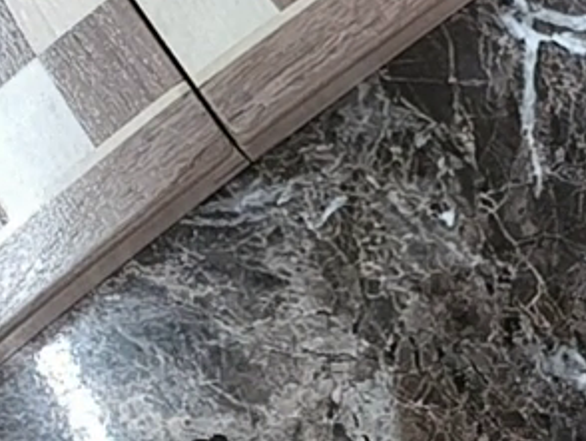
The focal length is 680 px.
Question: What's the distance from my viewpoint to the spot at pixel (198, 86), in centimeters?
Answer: 16.3 cm

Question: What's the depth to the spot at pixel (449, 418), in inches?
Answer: 7.1 in

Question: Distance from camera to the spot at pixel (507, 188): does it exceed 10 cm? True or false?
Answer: true

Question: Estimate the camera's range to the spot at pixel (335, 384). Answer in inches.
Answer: 7.2 in

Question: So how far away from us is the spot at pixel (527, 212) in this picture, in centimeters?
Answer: 18.1 cm

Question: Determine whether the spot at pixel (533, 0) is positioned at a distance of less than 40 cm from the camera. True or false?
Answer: true

